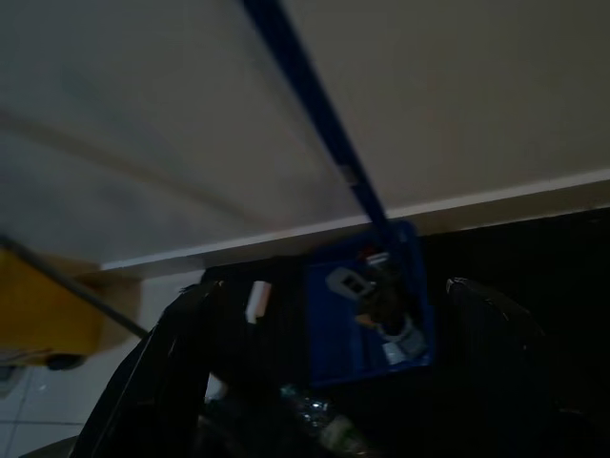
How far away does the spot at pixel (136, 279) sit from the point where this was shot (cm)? About 101.4 centimeters from the camera.
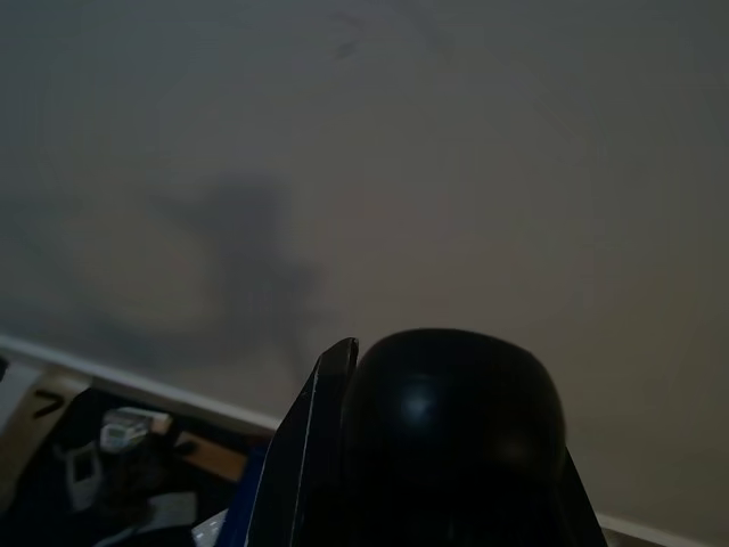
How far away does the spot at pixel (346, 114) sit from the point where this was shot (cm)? About 25.7 centimeters from the camera.
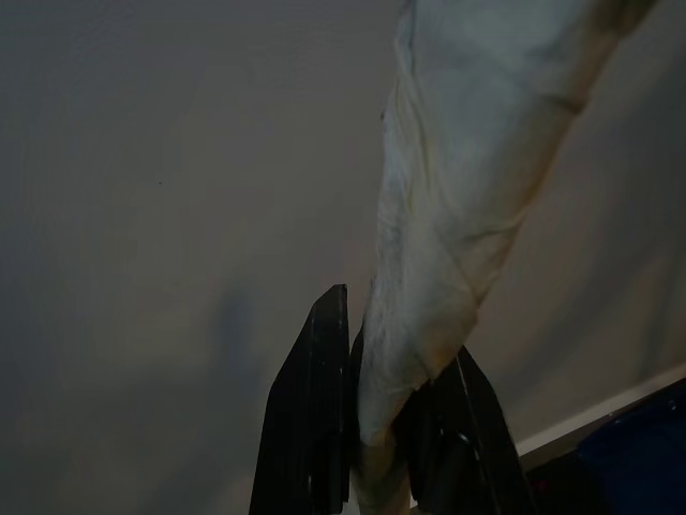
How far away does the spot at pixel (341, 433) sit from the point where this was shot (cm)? About 6.6 centimeters from the camera.
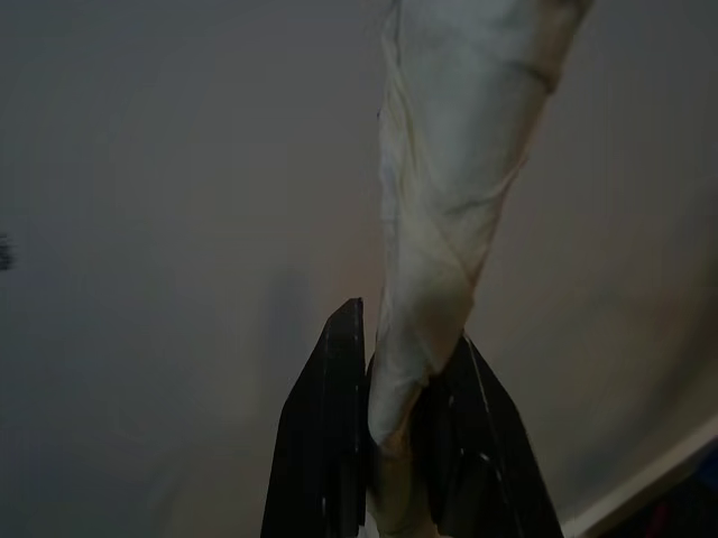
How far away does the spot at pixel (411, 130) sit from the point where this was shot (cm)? About 6.5 centimeters from the camera.
